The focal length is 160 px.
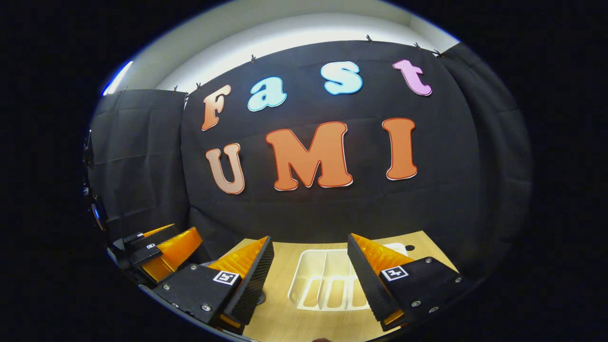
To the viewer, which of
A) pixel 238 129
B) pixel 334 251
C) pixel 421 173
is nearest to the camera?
pixel 334 251

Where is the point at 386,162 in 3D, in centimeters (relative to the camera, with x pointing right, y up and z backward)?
(34.3, 5.9, -57.8)

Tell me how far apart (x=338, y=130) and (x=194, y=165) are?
36.09 inches

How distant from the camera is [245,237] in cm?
86.2

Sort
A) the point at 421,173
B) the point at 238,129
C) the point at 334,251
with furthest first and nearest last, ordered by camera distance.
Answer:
the point at 238,129, the point at 421,173, the point at 334,251

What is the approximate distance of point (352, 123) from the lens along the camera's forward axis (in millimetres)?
578

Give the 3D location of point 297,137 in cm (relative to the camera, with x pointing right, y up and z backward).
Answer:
(-3.3, 17.8, -64.1)

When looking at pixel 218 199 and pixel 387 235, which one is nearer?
pixel 387 235

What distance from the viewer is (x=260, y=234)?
828 mm

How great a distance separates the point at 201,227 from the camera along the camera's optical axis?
880 mm

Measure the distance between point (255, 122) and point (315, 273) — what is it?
0.80m

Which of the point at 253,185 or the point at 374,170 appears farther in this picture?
the point at 253,185

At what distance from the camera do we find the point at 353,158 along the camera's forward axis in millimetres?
607

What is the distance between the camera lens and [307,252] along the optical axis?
0.46 meters

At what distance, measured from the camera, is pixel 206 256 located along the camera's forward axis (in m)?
0.78

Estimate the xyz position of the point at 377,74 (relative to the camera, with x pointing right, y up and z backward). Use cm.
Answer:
(33.6, 52.4, -50.2)

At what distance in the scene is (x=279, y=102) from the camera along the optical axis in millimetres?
639

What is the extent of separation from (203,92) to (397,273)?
1.24 meters

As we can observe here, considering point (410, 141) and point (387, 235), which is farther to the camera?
point (387, 235)

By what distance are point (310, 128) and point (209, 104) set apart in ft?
2.30

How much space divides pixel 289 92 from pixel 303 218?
0.69 m

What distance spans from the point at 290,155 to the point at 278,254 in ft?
1.93

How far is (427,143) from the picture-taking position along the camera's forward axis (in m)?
0.51
